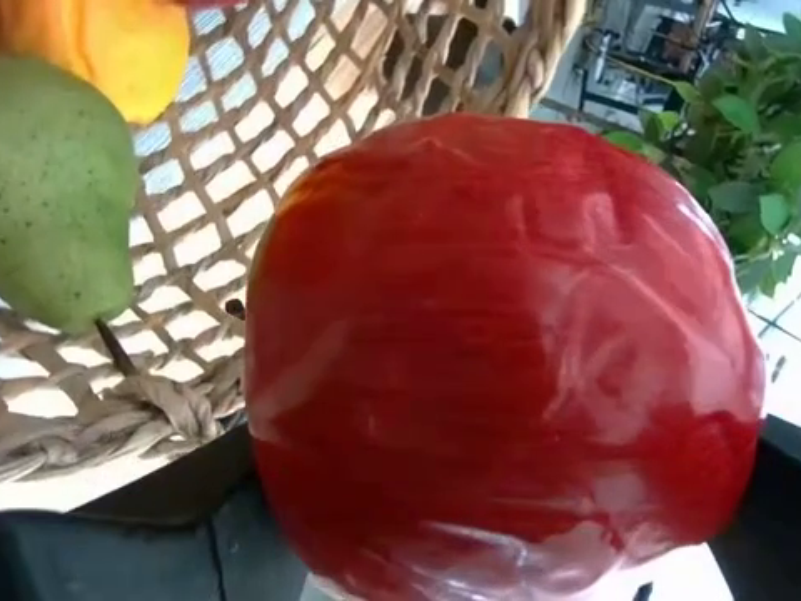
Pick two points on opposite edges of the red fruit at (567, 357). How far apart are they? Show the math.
Actual size ~ 7.0 cm
Opposite edges: (247, 357), (763, 357)
Size in pixels = 763 - 247 = 516 px
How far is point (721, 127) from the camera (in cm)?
41.7
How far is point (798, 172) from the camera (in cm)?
38.9
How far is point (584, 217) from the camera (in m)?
0.068
